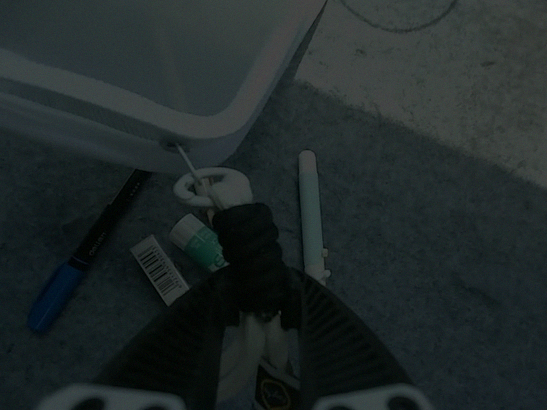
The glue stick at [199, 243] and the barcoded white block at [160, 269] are 1.0 inches apart.
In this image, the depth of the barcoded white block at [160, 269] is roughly 8.6 inches.
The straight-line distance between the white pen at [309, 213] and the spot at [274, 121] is 2.6 inches.
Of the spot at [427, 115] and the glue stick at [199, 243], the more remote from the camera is the spot at [427, 115].
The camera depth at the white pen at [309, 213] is 9.3 inches.
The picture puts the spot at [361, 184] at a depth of 9.8 inches.
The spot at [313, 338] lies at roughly 3.7 inches from the camera.
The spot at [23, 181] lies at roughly 9.4 inches from the camera.
